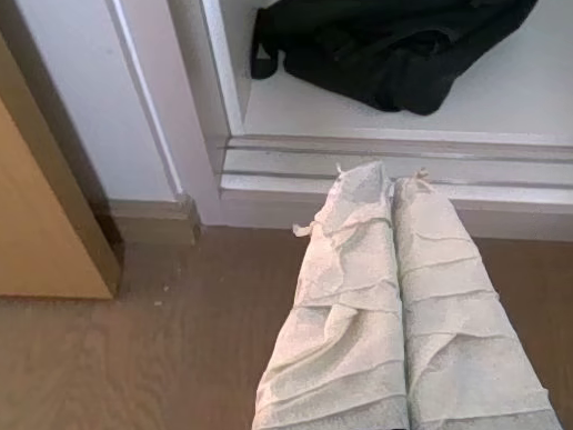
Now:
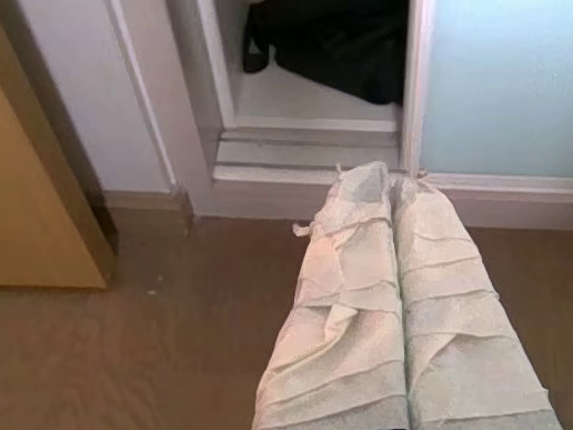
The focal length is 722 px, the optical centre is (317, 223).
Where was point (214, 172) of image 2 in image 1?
[222, 181]
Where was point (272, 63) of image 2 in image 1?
[281, 70]
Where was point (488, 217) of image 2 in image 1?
[498, 227]
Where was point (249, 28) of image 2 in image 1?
[257, 33]
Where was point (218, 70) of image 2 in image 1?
[225, 77]
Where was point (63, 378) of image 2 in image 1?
[68, 391]
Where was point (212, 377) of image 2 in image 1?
[218, 391]
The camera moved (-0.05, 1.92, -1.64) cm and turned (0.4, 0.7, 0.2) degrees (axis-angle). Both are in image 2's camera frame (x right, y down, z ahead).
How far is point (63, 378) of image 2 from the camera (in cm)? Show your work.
Same point in image 1: (68, 391)
Lens distortion: small
Without the rotation = (68, 391) rotated by (-0.4, -0.7, -0.2) degrees = (58, 398)
Shift in y = 398 − 378 = 20 px
Pixels from centre = 398 − 223 = 175 px
Depth = (focal length × move down − pixels from centre × move ahead) ÷ shift = (722 × 1.92 − 175 × (-1.64)) ÷ 20 = (1386.24 − (-287)) ÷ 20 = 1673.24 ÷ 20 = 83.7 cm
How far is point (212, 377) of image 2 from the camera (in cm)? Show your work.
Same point in image 1: (218, 391)
Lens distortion: small
Without the rotation = (218, 391) rotated by (-0.4, -0.7, -0.2) degrees = (209, 397)
Shift in y = 397 − 377 = 20 px
Pixels from centre = 397 − 223 = 174 px
Depth = (focal length × move down − pixels from centre × move ahead) ÷ shift = (722 × 1.92 − 174 × (-1.64)) ÷ 20 = (1386.24 − (-285.36)) ÷ 20 = 1671.6 ÷ 20 = 83.6 cm
